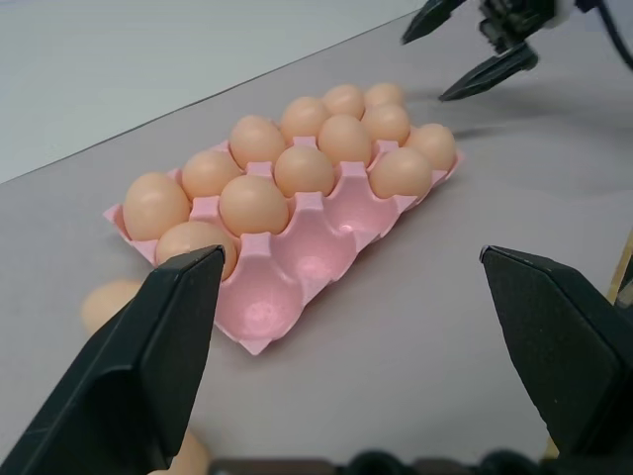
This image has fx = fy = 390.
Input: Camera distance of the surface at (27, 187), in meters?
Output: Depth: 0.283 m.
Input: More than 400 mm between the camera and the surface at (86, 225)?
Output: no
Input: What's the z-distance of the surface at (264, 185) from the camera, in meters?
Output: Maybe 0.231 m.
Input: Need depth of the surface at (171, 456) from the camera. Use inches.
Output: 2.8 in.
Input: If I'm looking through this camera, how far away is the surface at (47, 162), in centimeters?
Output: 30.4 cm from the camera.
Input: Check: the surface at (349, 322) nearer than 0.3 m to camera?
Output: yes
